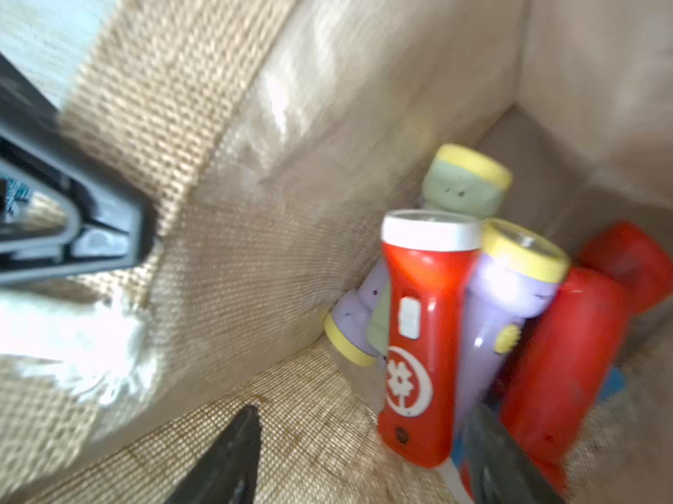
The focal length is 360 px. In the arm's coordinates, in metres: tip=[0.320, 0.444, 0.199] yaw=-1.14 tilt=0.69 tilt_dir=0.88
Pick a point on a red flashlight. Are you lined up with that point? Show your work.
Red flashlight: at (429, 240)
Where the gripper would land if lowered vertically: (419, 375)
Gap right in the image: about 0.010 m
Gap up in the image: about 0.053 m
Image right, in the arm's axes = (cos(yaw), sin(yaw)) = (cos(-1.14), sin(-1.14)) = (0.418, -0.909)
Image up, in the arm's axes = (-sin(yaw), cos(yaw)) = (0.909, 0.418)
Move = gap right * image right + gap up * image up = 0.010 * (0.418, -0.909) + 0.053 * (0.909, 0.418) = (0.052, 0.013) m
Goal = tip + move = (0.320, 0.444) + (0.052, 0.013) = (0.372, 0.457) m
Distance to move = sqrt(0.052^2 + 0.013^2) = 0.054 m
Lined up (within 0.02 m)? 0.054 >= 0.02, so no
